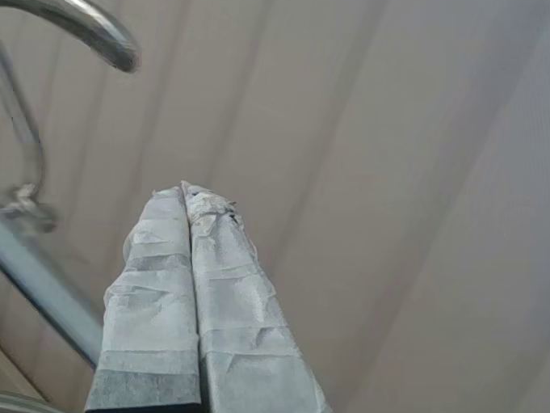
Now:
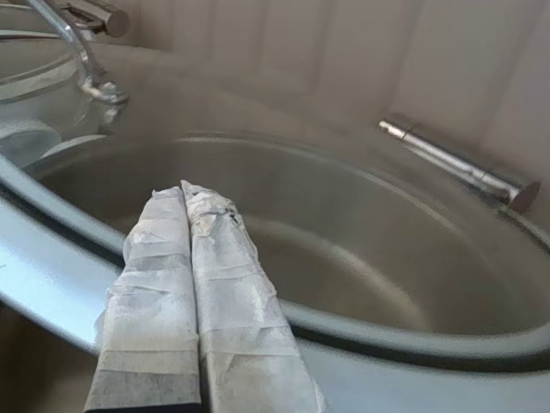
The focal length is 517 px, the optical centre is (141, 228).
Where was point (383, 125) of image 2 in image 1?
hidden
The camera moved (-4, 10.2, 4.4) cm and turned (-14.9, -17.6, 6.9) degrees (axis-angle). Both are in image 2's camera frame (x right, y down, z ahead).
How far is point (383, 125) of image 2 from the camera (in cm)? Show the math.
In image 1: hidden, so can't triangulate
Depth ≈ 38.8 cm
